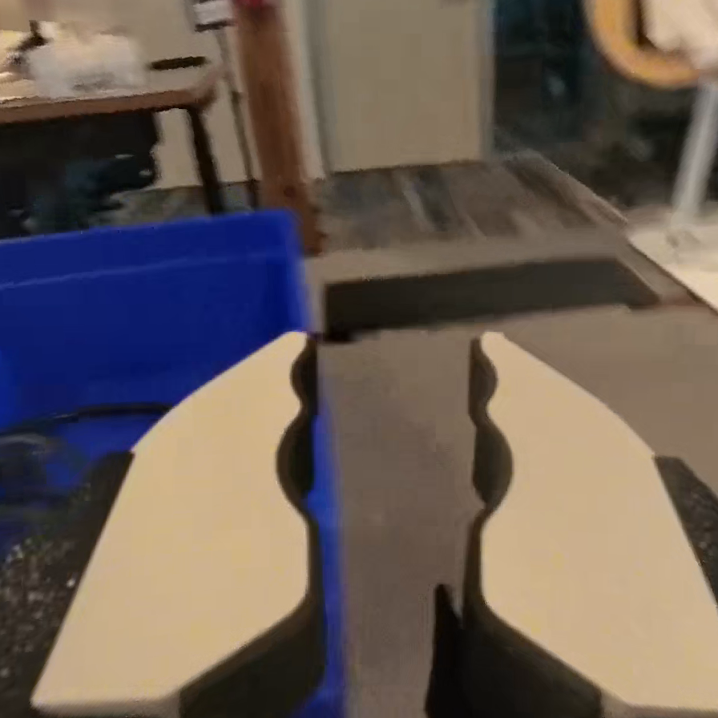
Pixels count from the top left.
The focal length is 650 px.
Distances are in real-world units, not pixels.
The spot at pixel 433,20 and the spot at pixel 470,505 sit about 3.75m from each other.
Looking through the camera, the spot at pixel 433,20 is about 3.53m away.
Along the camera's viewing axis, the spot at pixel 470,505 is 0.31m out.
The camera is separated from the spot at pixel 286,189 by 2.54m.
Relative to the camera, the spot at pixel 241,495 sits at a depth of 0.09m.
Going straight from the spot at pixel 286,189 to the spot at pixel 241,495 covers 2.55m.
